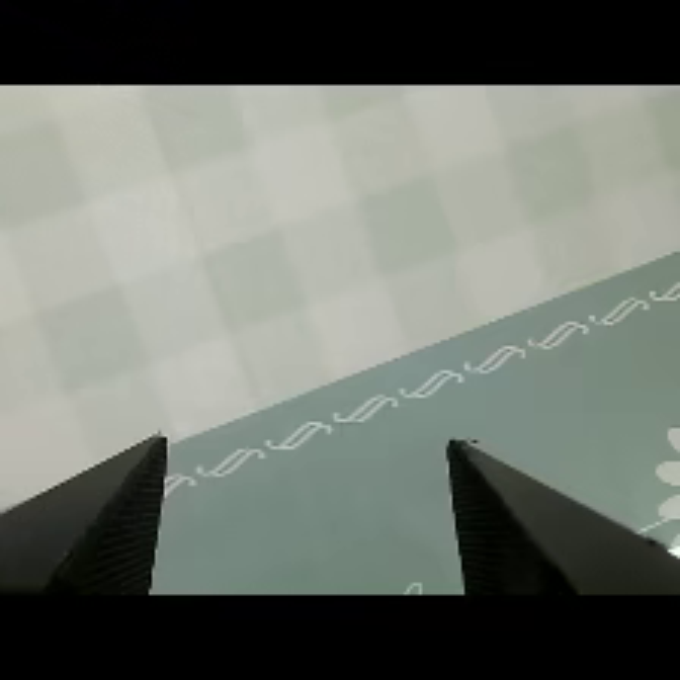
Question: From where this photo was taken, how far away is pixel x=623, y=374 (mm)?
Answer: roughly 376 mm

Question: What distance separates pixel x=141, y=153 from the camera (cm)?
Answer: roughly 33.0 cm

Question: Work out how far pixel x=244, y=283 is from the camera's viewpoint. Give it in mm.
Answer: roughly 342 mm

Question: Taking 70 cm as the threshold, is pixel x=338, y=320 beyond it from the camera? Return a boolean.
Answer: false

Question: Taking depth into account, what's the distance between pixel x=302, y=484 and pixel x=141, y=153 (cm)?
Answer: roughly 17.2 cm

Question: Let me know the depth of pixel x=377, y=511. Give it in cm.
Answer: roughly 36.0 cm

